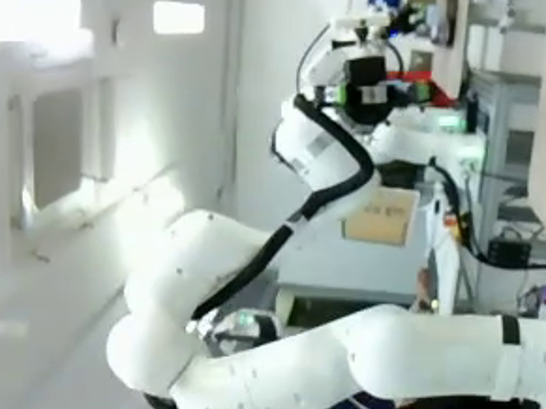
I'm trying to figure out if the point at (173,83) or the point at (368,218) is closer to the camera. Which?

the point at (368,218)

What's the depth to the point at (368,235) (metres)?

3.38 m

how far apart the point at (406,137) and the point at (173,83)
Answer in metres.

2.75 m

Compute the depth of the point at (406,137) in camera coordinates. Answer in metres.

2.31 m

